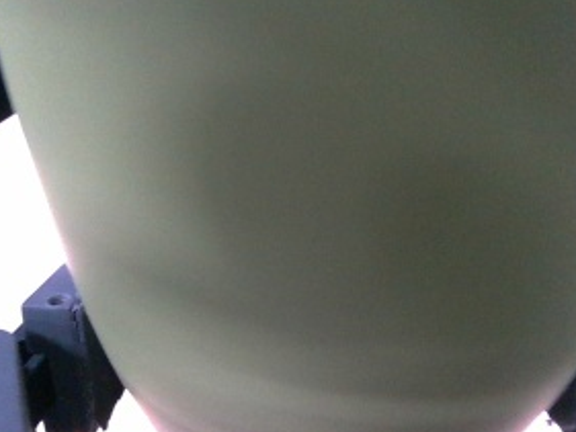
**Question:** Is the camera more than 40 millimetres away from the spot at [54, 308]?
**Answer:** yes

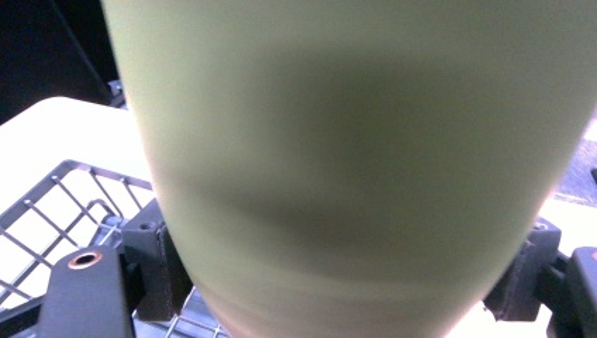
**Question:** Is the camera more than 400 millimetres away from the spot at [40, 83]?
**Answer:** yes

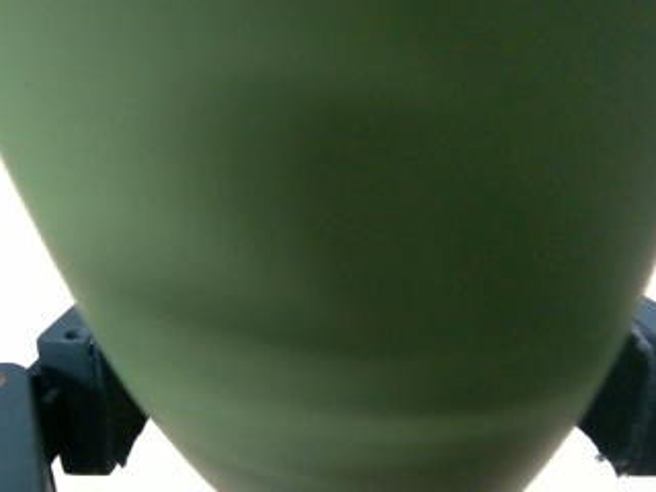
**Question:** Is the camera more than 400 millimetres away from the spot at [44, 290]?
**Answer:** no

